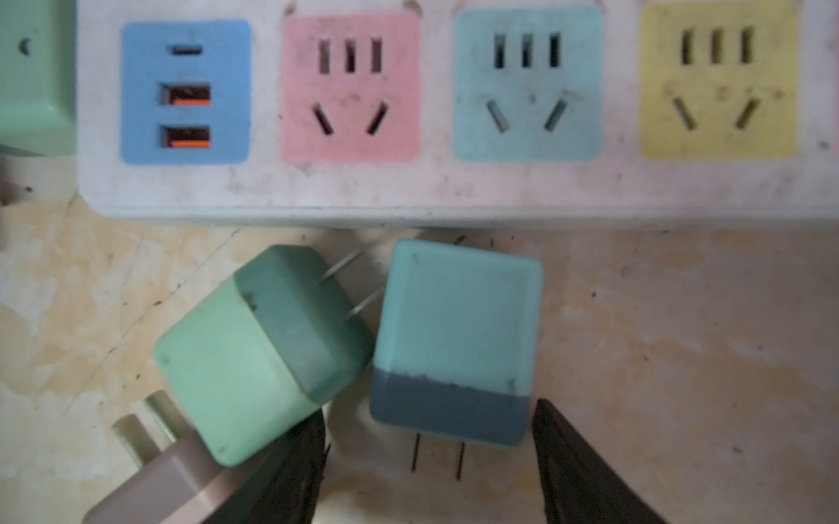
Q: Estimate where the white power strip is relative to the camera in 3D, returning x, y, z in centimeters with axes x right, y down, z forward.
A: (0.7, -1.4, 6.9)
